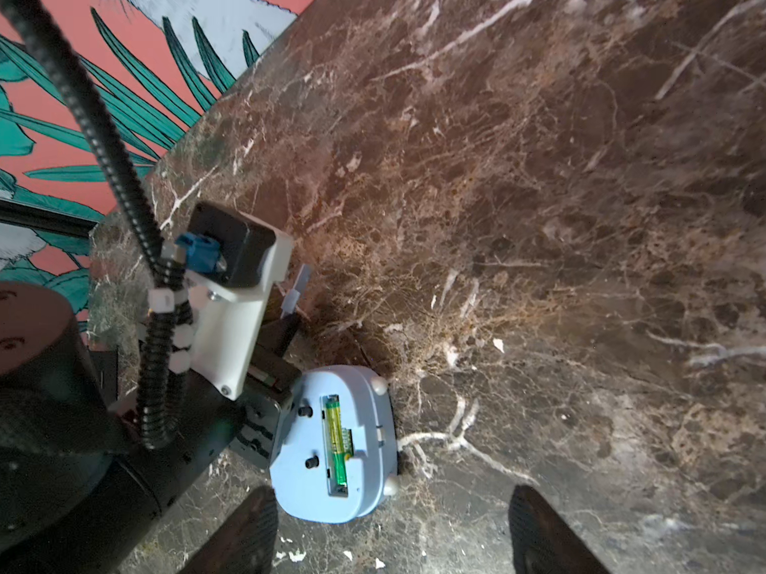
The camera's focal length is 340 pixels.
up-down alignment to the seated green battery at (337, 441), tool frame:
7 cm down.
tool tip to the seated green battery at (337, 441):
12 cm.
